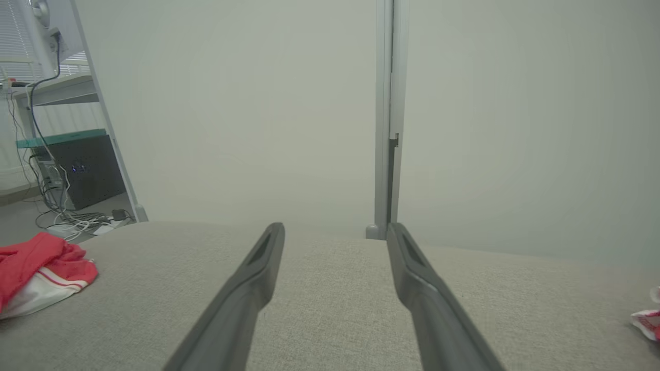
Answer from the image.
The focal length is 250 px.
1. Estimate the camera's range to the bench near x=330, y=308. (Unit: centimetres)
26.9 cm
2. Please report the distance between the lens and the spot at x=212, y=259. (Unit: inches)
15.0 in
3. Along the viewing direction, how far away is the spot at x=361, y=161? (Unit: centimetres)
69.2 cm
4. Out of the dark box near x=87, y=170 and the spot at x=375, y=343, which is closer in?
The spot at x=375, y=343
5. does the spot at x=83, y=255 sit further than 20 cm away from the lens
Yes
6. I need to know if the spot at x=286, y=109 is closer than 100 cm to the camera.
Yes
